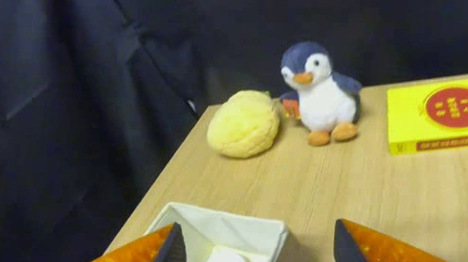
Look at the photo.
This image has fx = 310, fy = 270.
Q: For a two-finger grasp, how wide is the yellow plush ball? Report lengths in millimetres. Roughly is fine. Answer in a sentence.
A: The true width of the yellow plush ball is 148 millimeters.
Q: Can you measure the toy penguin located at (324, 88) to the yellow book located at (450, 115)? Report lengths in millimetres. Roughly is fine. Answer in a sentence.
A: The distance of the toy penguin located at (324, 88) from the yellow book located at (450, 115) is about 250 millimeters.
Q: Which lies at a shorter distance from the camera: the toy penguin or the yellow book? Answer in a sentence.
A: The toy penguin and the yellow book differ in depth, and the closer of them is the yellow book.
